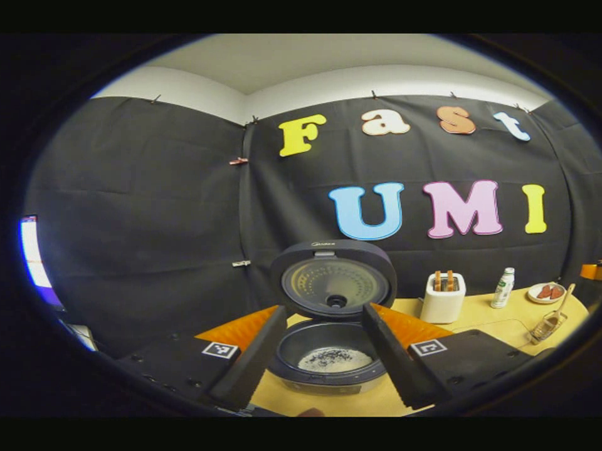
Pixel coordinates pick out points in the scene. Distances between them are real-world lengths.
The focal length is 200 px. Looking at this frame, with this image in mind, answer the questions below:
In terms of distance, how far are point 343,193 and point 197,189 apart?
729mm

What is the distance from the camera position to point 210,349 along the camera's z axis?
0.071 meters

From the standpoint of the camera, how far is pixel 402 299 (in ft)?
2.438

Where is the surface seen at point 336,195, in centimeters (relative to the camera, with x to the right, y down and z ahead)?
(16.4, -16.2, 91.3)

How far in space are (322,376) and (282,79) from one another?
1.811 metres

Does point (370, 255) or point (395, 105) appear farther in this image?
point (395, 105)

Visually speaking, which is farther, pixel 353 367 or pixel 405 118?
pixel 405 118

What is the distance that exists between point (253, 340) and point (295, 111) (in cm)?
126.7

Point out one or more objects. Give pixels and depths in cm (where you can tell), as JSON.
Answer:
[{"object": "white boxy toaster", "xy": [443, 299], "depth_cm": 44.2}, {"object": "dark round rice cooker", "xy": [328, 360], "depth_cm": 34.7}, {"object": "small white bottle", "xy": [503, 287]}]

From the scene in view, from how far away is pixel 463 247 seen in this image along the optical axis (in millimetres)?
631

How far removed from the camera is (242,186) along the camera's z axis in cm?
113.6

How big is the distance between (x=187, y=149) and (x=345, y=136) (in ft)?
2.671

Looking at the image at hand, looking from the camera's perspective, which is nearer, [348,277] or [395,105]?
[348,277]

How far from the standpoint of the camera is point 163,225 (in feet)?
2.489

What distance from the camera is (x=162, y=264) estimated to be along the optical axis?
729 mm

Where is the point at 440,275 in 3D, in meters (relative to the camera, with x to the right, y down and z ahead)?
(0.452, 0.190, 0.520)

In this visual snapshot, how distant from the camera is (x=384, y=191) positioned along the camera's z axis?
2.647ft

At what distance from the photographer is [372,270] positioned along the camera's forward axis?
0.320 meters
